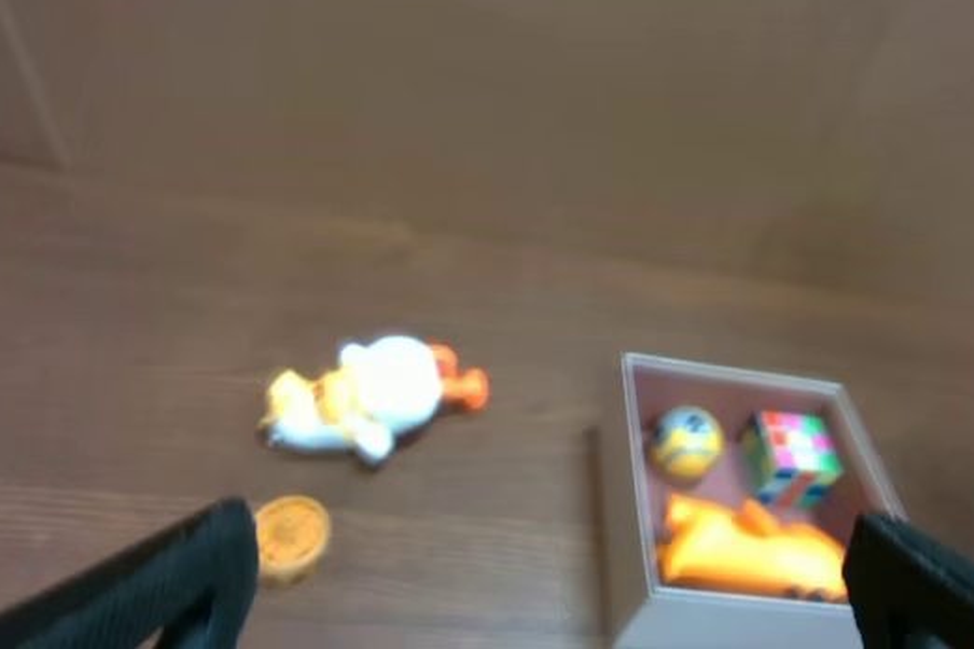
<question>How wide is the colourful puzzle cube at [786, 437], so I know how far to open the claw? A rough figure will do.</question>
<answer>about 68 millimetres</answer>
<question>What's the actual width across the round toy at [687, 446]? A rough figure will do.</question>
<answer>about 54 millimetres</answer>
